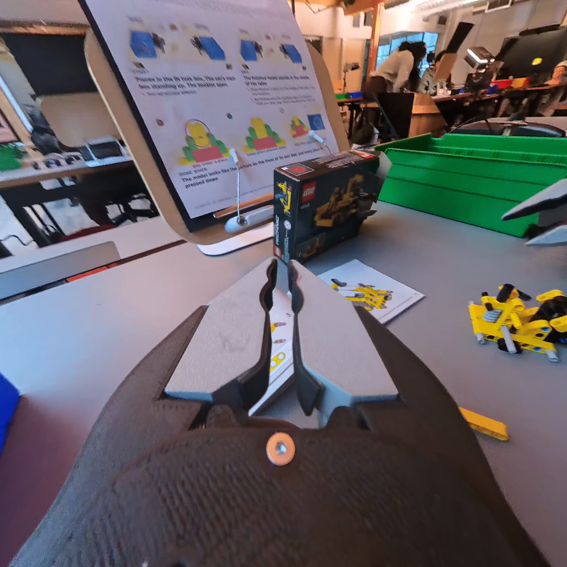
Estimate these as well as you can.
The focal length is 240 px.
[request] Not the pixel distance, the real one: how far is the surface at x=55, y=486 from the surface at x=85, y=237? Measure in inches. Just the number.
[reply] 17.9
[request] What's the camera depth reading for the surface at x=55, y=486? Measure in inches. Just the number.
[reply] 6.0
[request] What's the length of the vector from the surface at x=291, y=357 to the surface at x=146, y=372? Measure in inches. Just the number.
[reply] 5.0
[request] I'd like to know the distance between the surface at x=174, y=509 and the surface at x=537, y=344. Measure in inches. Just the number.
[reply] 11.1
